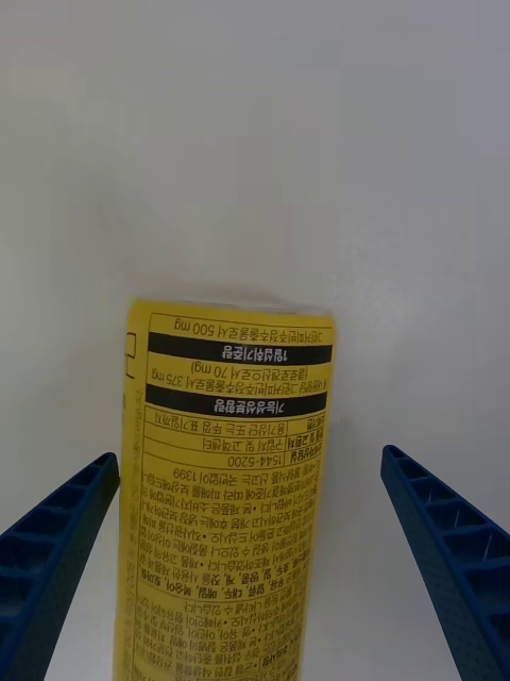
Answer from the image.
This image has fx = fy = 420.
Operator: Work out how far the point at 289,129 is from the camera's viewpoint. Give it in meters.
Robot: 0.15 m
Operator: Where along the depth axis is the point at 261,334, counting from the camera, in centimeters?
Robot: 10 cm
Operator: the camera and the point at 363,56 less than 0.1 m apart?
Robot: no
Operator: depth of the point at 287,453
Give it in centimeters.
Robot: 11 cm
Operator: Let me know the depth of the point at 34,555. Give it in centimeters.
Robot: 10 cm
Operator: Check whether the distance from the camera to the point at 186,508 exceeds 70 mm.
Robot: yes
